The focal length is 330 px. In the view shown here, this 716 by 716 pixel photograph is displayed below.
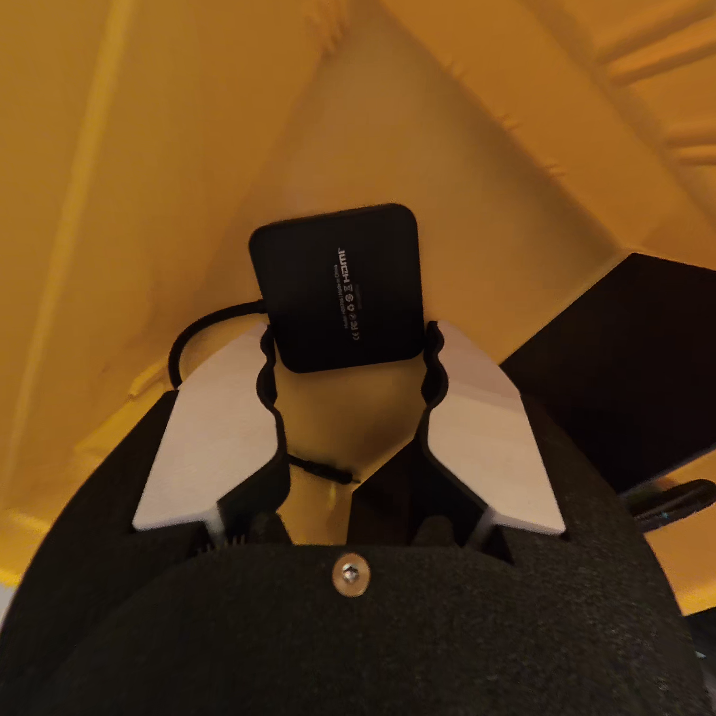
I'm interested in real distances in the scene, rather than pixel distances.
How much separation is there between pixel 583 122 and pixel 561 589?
10.3 centimetres

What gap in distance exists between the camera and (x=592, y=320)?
123 millimetres

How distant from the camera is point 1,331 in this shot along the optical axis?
2.52 inches

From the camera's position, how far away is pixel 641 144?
0.074 metres

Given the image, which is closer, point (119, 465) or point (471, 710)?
point (471, 710)

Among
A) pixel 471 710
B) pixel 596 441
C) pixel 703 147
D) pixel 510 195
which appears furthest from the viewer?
pixel 510 195

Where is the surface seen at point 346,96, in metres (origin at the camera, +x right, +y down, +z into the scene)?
(-0.004, -0.088, 0.106)

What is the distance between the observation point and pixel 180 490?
65mm

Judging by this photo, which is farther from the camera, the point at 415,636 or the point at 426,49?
the point at 426,49

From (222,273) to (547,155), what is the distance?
0.425 ft

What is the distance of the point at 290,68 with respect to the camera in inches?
3.57

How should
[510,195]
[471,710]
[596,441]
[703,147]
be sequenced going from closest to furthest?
[471,710] < [703,147] < [596,441] < [510,195]

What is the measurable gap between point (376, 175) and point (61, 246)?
9.7 centimetres

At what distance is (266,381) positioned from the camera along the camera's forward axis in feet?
0.323

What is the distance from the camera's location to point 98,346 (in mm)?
100

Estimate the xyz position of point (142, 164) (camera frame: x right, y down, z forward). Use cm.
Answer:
(-4.6, -4.1, 6.7)

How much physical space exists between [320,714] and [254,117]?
0.126 meters

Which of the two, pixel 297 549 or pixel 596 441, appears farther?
pixel 596 441

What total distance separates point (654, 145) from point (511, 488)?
0.271ft

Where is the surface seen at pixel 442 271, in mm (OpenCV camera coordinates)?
(35, -36, 134)

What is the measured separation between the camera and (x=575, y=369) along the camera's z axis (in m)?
0.116

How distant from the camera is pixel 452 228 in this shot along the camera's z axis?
12.5cm
